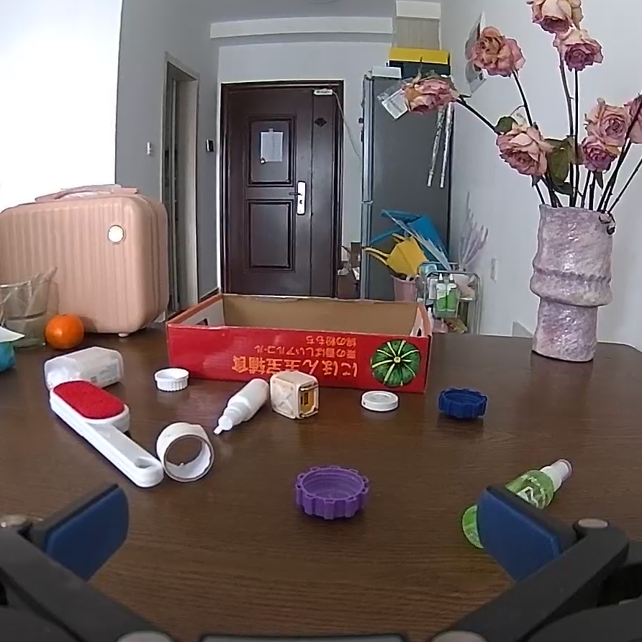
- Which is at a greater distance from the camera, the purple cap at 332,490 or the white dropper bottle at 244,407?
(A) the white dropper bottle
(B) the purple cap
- (A)
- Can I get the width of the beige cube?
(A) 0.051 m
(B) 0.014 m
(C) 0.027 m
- (A)
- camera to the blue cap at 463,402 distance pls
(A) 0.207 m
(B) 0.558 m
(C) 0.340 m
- (B)
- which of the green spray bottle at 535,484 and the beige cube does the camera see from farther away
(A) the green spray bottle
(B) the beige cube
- (B)
